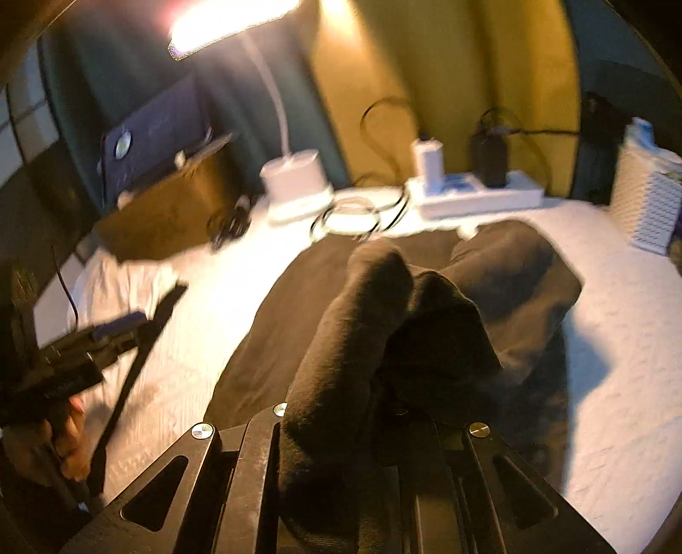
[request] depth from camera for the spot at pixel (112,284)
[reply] Around 28.4 centimeters.
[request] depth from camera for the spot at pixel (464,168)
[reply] Around 31.4 centimeters.
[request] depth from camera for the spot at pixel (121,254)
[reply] Around 36.4 centimeters.
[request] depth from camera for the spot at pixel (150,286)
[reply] Around 28.3 centimeters.
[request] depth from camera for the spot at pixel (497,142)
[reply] Around 23.4 centimeters.
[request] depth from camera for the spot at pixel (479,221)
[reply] Around 27.8 centimeters.
